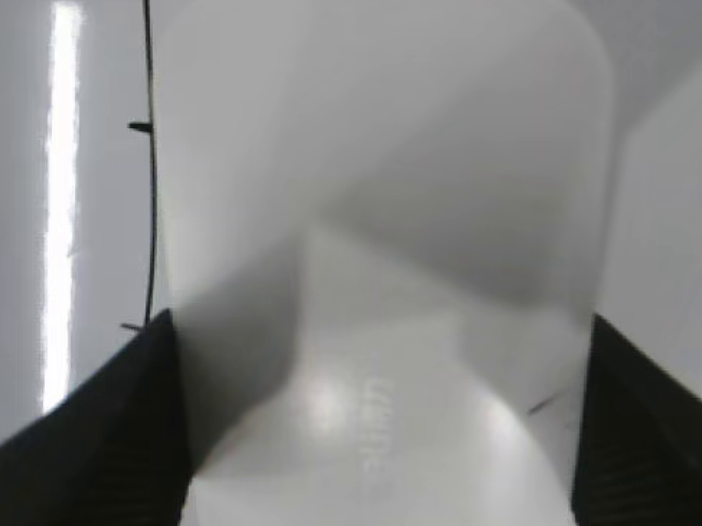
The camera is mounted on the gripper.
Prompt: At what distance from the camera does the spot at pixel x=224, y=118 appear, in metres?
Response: around 0.097 m

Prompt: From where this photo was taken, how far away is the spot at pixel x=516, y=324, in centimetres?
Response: around 10.3 cm

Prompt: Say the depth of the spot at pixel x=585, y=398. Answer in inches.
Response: around 4.0 in

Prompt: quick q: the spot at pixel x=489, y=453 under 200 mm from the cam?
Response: yep

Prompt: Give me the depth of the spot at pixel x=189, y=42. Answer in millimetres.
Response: around 96 mm

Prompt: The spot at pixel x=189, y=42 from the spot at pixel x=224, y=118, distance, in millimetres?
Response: around 11 mm

